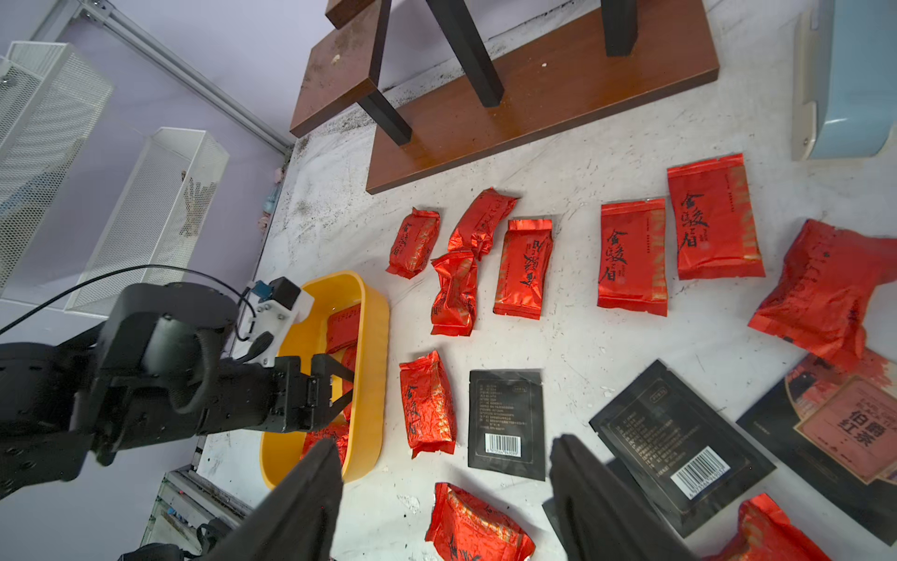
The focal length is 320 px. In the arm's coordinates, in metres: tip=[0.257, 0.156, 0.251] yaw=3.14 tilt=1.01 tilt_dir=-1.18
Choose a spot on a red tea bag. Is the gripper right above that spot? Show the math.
Red tea bag: at (528, 240)
Where the gripper would land: (585, 441)
Offset right in the picture ~ -0.024 m
Offset up in the picture ~ 0.186 m
Picture right, in the arm's axes = (cos(yaw), sin(yaw)) = (cos(3.14), sin(3.14)) = (-1.000, 0.002)
Picture up, in the arm's axes = (-sin(yaw), cos(yaw)) = (-0.002, -1.000)
Move = offset right * picture right + offset up * picture up = -0.024 * (-1.000, 0.002) + 0.186 * (-0.002, -1.000) = (0.024, -0.186) m
New position = tip + move = (0.257, 0.156) + (0.024, -0.186) = (0.281, -0.030) m
Length of the move = sqrt(0.024**2 + (-0.186)**2) = 0.188 m
Lined up (within 0.02 m)? 0.188 >= 0.02, so no
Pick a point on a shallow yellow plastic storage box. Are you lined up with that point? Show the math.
Shallow yellow plastic storage box: at (338, 291)
Where the gripper would land: (585, 441)
Offset right in the picture ~ -0.306 m
Offset up in the picture ~ 0.181 m
Picture right, in the arm's axes = (cos(yaw), sin(yaw)) = (cos(3.14), sin(3.14)) = (-1.000, 0.002)
Picture up, in the arm's axes = (-sin(yaw), cos(yaw)) = (-0.002, -1.000)
Move = offset right * picture right + offset up * picture up = -0.306 * (-1.000, 0.002) + 0.181 * (-0.002, -1.000) = (0.306, -0.182) m
New position = tip + move = (0.257, 0.156) + (0.306, -0.182) = (0.563, -0.026) m
Length of the move = sqrt(0.306**2 + (-0.182)**2) = 0.356 m
Lined up (within 0.02 m)? 0.356 >= 0.02, so no
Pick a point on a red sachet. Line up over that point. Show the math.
Red sachet: at (708, 185)
Where the gripper would land: (585, 441)
Offset right in the picture ~ 0.138 m
Offset up in the picture ~ 0.191 m
Picture right, in the arm's axes = (cos(yaw), sin(yaw)) = (cos(3.14), sin(3.14)) = (-1.000, 0.002)
Picture up, in the arm's axes = (-sin(yaw), cos(yaw)) = (-0.002, -1.000)
Move = offset right * picture right + offset up * picture up = 0.138 * (-1.000, 0.002) + 0.191 * (-0.002, -1.000) = (-0.138, -0.191) m
New position = tip + move = (0.257, 0.156) + (-0.138, -0.191) = (0.119, -0.035) m
Length of the move = sqrt((-0.138)**2 + (-0.191)**2) = 0.236 m
Lined up already (within 0.02 m)? 0.236 >= 0.02, so no
